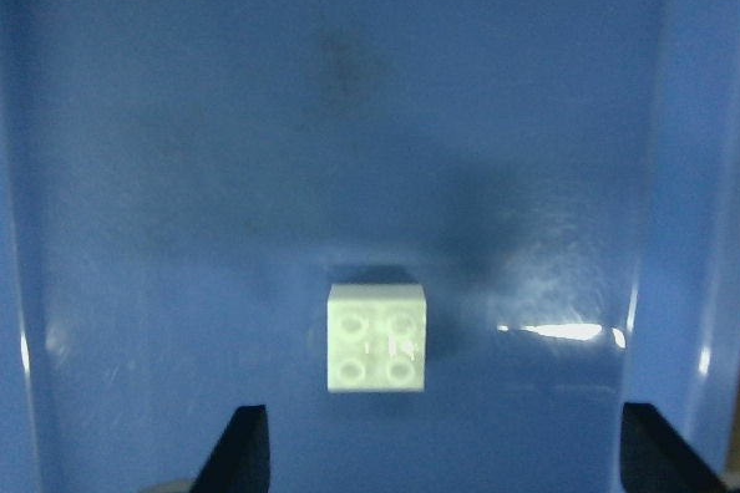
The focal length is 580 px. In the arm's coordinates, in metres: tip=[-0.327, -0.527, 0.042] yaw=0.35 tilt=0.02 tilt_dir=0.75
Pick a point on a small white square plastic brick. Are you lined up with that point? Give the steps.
Small white square plastic brick: pixel (375, 321)
Spot straight below the gripper: (433, 344)
Offset right in the image ≈ -0.021 m
Offset up in the image ≈ 0.016 m
Image right, in the arm's axes = (cos(yaw), sin(yaw)) = (cos(0.35), sin(0.35)) = (0.939, 0.343)
Image up, in the arm's axes = (-sin(yaw), cos(yaw)) = (-0.343, 0.939)
Move = offset right × image right + offset up × image up = -0.021 × (0.939, 0.343) + 0.016 × (-0.343, 0.939) = (-0.025, 0.008) m
Target = tip + move = (-0.327, -0.527) + (-0.025, 0.008) = (-0.352, -0.519) m
Length of the move = √((-0.025)² + 0.008²) = 0.026 m
Lined up (within 0.02 m)? 0.026 ≥ 0.02, so no
